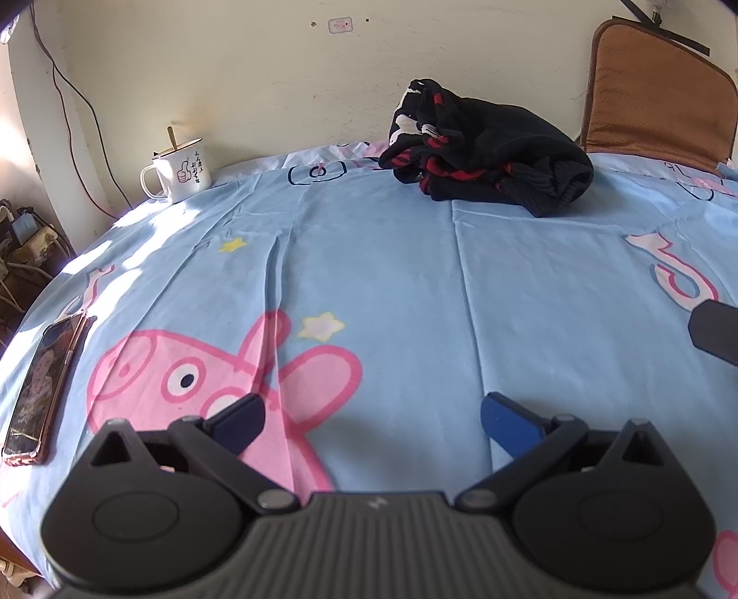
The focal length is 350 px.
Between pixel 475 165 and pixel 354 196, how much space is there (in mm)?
129

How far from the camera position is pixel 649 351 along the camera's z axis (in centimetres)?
15.4

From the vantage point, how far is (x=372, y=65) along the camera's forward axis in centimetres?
38.9

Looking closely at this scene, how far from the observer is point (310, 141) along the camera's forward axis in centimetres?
47.8

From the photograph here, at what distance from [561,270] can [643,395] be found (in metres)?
0.11

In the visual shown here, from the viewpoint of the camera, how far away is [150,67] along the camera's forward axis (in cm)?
36.6

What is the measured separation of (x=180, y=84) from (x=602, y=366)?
65.1 cm

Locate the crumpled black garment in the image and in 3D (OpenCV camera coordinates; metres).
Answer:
(488, 150), at (0.101, -0.152, 0.276)

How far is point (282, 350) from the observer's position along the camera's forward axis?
19.1cm

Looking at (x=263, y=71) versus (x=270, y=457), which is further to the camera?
(x=263, y=71)

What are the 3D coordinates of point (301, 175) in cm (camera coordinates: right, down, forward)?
(-9.8, -18.3, 41.1)

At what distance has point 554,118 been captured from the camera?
1.320ft

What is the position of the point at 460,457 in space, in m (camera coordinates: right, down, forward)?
(0.035, 0.060, 0.135)

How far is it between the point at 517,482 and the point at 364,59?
51.3 cm

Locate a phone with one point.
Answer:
[43, 384]

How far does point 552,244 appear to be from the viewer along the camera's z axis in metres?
0.24

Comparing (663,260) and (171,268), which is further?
(171,268)

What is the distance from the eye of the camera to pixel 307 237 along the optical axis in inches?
11.19

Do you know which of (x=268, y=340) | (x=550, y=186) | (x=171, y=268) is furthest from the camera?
(x=171, y=268)
